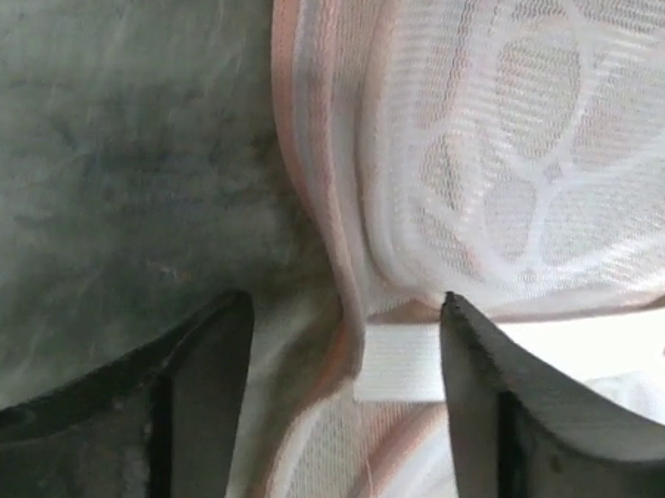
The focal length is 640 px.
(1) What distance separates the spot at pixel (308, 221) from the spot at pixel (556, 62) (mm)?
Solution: 74 mm
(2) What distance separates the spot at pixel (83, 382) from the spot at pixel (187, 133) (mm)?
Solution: 57 mm
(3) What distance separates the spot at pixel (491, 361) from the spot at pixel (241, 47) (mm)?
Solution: 78 mm
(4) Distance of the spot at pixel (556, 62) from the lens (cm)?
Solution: 15.5 cm
